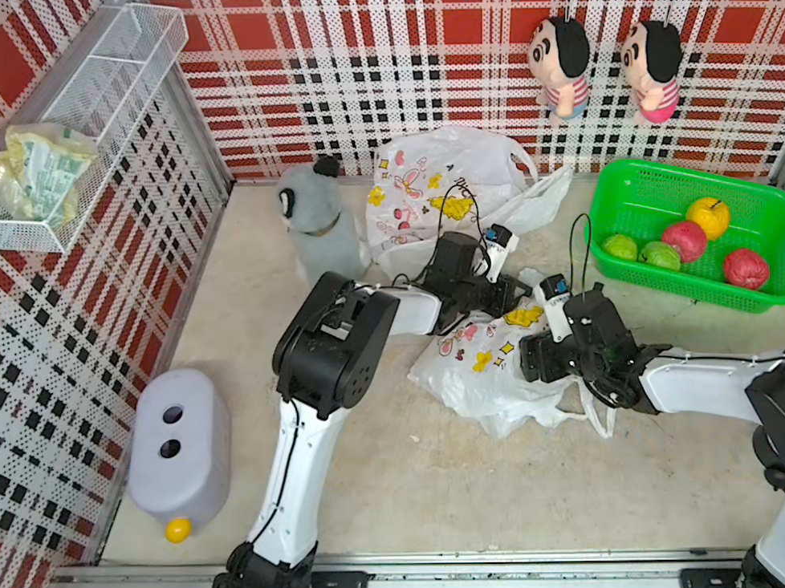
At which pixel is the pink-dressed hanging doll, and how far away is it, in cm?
(652, 54), 94.0 cm
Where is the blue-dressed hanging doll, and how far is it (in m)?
(559, 49), 0.925 m
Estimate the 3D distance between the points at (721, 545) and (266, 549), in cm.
59.5
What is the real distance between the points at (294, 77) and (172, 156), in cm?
27.5
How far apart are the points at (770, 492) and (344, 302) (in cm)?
66.4
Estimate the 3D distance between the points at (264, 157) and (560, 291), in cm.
73.7
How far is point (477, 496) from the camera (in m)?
0.838
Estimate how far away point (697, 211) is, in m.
1.092
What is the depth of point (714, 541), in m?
0.809
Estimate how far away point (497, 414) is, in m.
0.823
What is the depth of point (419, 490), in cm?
84.5
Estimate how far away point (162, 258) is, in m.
1.054
